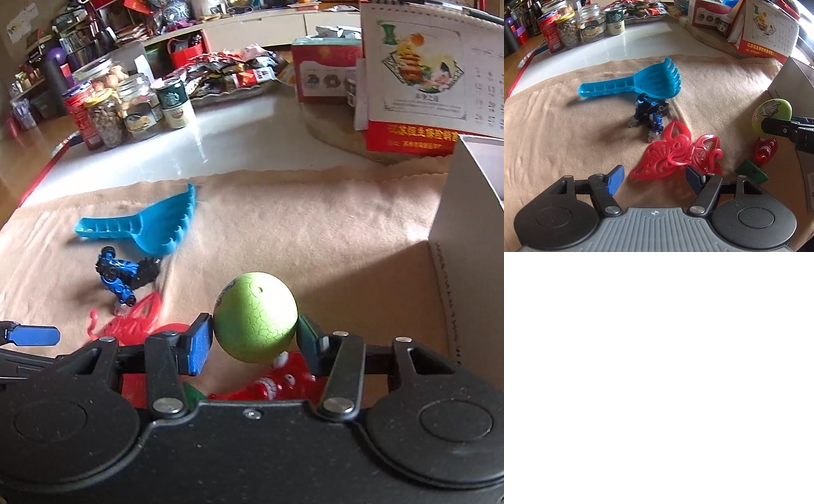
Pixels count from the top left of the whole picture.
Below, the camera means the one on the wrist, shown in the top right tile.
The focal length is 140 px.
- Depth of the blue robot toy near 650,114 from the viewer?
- It's 17.9 centimetres away.
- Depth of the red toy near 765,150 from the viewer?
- It's 17.1 centimetres away.
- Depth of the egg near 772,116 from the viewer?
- It's 13.2 centimetres away.
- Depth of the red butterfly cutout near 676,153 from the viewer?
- It's 18.8 centimetres away.
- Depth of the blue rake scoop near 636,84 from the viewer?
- It's 25.3 centimetres away.
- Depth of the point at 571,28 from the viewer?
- It's 29.4 centimetres away.
